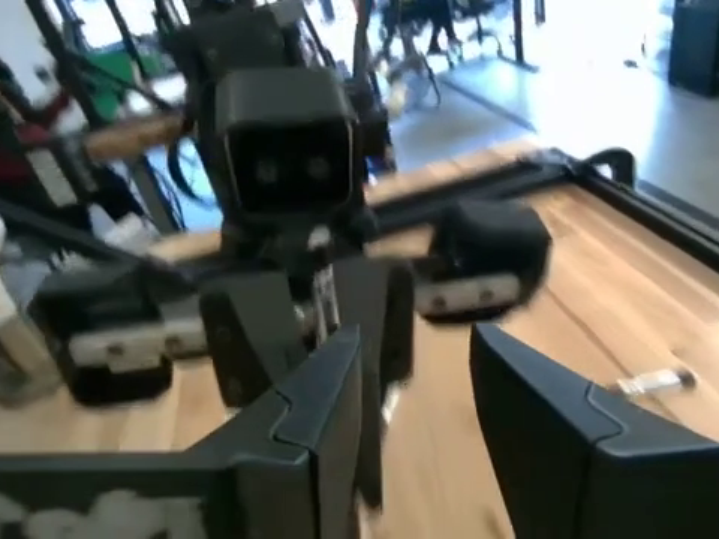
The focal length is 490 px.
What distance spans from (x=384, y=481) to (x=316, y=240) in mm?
211

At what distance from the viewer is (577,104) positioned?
10.182 feet

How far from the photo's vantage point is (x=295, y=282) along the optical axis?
186 mm

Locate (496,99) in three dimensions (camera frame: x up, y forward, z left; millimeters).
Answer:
(1243, 3515, -1004)

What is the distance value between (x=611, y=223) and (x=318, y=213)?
43.4 centimetres

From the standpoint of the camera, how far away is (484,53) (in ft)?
14.171

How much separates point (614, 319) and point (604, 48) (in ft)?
13.658

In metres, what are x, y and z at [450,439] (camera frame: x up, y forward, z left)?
(-0.120, 0.343, -0.064)

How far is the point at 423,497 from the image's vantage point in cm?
31.2

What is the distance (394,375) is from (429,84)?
13.258 feet

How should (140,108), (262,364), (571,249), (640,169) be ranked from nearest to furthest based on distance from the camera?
(262,364) → (571,249) → (140,108) → (640,169)

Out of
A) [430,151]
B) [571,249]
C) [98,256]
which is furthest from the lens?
[430,151]

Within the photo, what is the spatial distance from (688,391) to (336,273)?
30.0cm

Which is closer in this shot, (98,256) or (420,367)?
(420,367)

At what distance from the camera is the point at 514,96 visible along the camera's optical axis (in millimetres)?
3486

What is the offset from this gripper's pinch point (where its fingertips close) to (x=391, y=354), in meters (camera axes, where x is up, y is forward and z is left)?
(-0.013, 0.067, 0.003)

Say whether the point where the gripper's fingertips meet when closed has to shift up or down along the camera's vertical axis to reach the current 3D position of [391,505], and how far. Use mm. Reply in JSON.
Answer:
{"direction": "down", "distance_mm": 134}

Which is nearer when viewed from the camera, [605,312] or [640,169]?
[605,312]

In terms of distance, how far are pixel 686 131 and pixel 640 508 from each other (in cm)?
304.9

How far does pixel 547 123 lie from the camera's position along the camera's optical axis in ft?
9.658

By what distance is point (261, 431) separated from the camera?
2.46 inches

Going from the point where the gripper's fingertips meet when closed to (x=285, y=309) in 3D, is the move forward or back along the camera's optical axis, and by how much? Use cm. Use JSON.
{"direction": "forward", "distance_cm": 4.8}

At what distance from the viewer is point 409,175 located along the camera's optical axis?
2.308 feet

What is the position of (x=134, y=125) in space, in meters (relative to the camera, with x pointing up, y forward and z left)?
(0.438, 1.491, 0.680)

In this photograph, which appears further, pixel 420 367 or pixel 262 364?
pixel 420 367

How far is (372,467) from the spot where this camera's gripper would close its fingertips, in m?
0.038

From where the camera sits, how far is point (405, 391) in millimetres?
390
